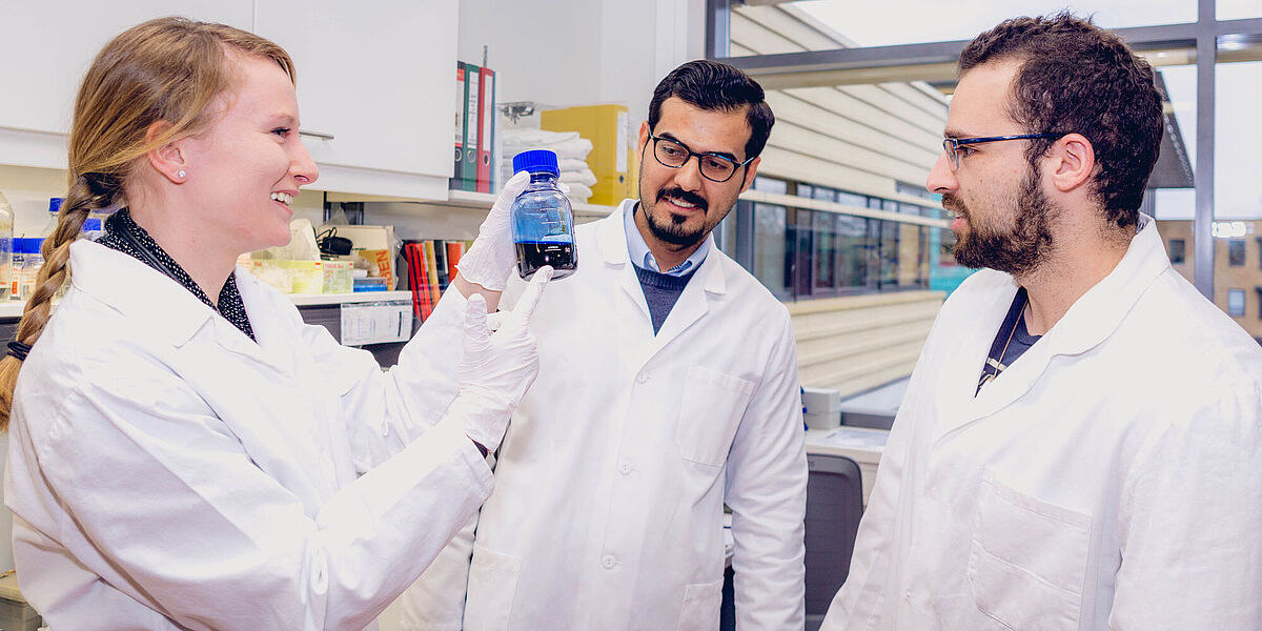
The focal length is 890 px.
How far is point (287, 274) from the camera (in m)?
2.029
